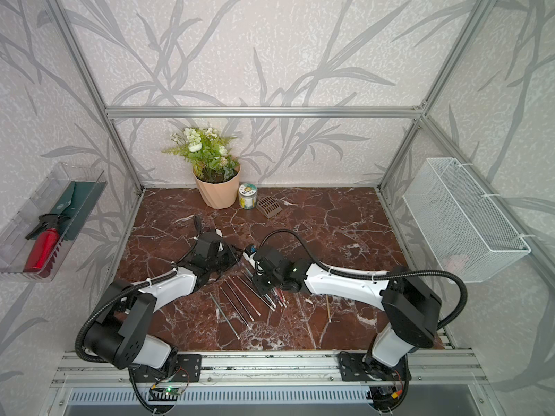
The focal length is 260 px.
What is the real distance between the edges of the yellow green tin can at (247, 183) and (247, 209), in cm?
11.5
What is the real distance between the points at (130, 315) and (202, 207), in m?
0.732
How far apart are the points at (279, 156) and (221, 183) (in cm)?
32.2
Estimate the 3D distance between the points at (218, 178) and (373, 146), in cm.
68.4
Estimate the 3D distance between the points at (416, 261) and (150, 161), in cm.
121.3
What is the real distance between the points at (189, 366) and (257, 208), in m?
0.644
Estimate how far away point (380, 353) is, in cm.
61.7
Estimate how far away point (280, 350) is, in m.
0.784
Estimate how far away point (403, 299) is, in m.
0.448
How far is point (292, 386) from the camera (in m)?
0.735
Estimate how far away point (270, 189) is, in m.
1.227
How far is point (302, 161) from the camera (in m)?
1.174
